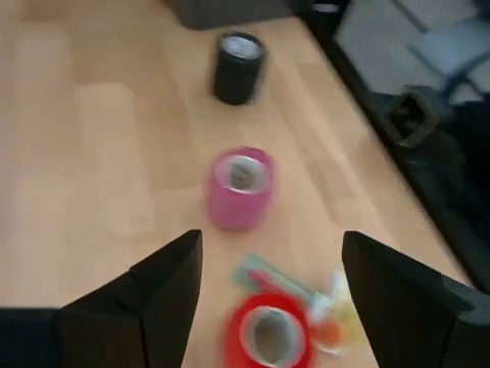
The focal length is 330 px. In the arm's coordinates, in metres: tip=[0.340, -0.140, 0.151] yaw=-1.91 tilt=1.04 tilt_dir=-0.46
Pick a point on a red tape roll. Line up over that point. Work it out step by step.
Red tape roll: at (270, 305)
Spot straight below the gripper: (213, 348)
Gap right in the picture: about 0.026 m
Gap up in the picture: about 0.013 m
Picture right, in the arm's axes = (cos(yaw), sin(yaw)) = (cos(-1.91), sin(-1.91)) = (-0.333, -0.943)
Picture up, in the arm's axes = (-sin(yaw), cos(yaw)) = (0.943, -0.333)
Move = gap right * picture right + gap up * picture up = 0.026 * (-0.333, -0.943) + 0.013 * (0.943, -0.333) = (0.004, -0.029) m
New position = tip + move = (0.340, -0.140) + (0.004, -0.029) = (0.344, -0.169) m
Length of the move = sqrt(0.004^2 + (-0.029)^2) = 0.029 m
Lined up already (within 0.02 m)? 0.029 >= 0.02, so no
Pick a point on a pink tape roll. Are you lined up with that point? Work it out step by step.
Pink tape roll: at (242, 168)
Spot straight below the gripper: (213, 348)
Gap right in the picture: about 0.008 m
Gap up in the picture: about 0.107 m
Picture right, in the arm's axes = (cos(yaw), sin(yaw)) = (cos(-1.91), sin(-1.91)) = (-0.333, -0.943)
Picture up, in the arm's axes = (-sin(yaw), cos(yaw)) = (0.943, -0.333)
Move = gap right * picture right + gap up * picture up = 0.008 * (-0.333, -0.943) + 0.107 * (0.943, -0.333) = (0.098, -0.043) m
New position = tip + move = (0.340, -0.140) + (0.098, -0.043) = (0.438, -0.183) m
Length of the move = sqrt(0.098^2 + (-0.043)^2) = 0.107 m
Lined up (within 0.02 m)? 0.107 >= 0.02, so no
